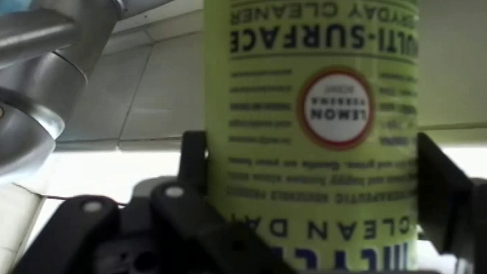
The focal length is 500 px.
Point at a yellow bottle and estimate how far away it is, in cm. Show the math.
Position in the image: (315, 6)
Edge pixels: (204, 84), (418, 83)
Size in pixels = √((418 - 204)² + (84 - 83)²) = 214 px
Real size ≈ 6.0 cm
Distance = focal length × real size / size in pixels = 500 × 6.0 / 214 = 14.0 cm
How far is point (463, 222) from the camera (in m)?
0.116
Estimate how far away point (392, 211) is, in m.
0.129
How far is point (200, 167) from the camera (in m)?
0.136
